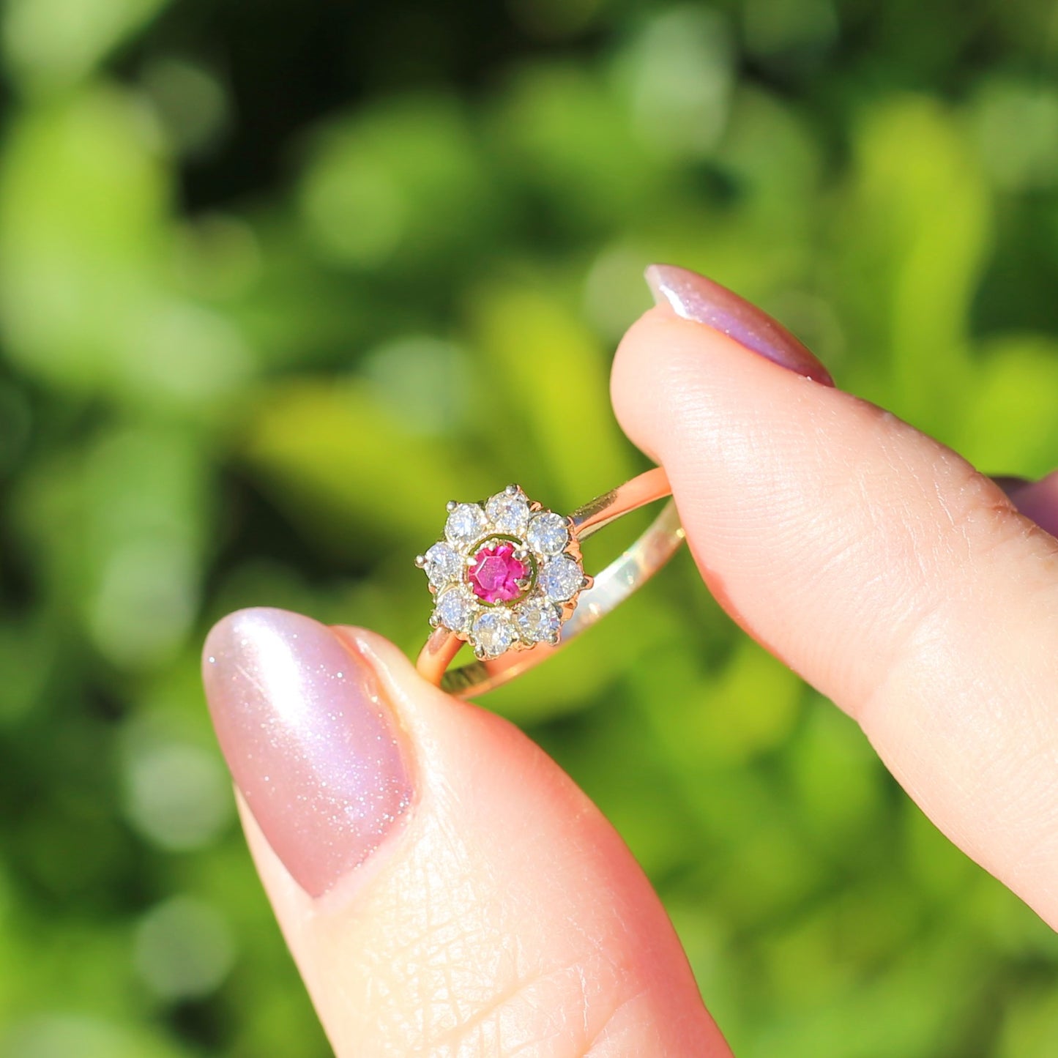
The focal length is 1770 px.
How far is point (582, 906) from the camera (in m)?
0.097
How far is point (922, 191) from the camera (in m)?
0.132
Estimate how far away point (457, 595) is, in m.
0.105
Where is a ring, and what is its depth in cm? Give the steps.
Location: (531, 579)
Edges: (419, 655), (671, 494)
Apparent span = sqrt((671 - 419)^2 + (655 - 494)^2) = 299 px
True span ≈ 1.8 cm
Depth = focal length * true span / apparent span = 1770 * 1.8 / 299 = 10.7 cm
